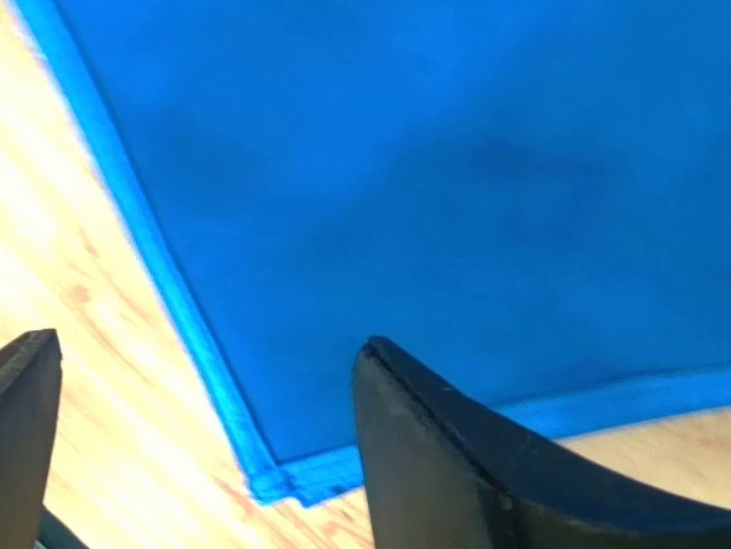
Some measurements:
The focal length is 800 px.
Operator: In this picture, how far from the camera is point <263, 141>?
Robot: 17.9 cm
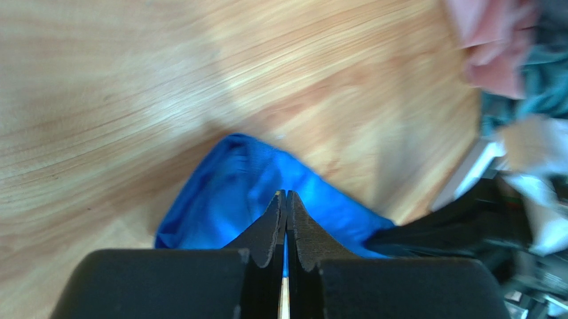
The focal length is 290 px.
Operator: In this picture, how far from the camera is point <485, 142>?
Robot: 41.4 cm
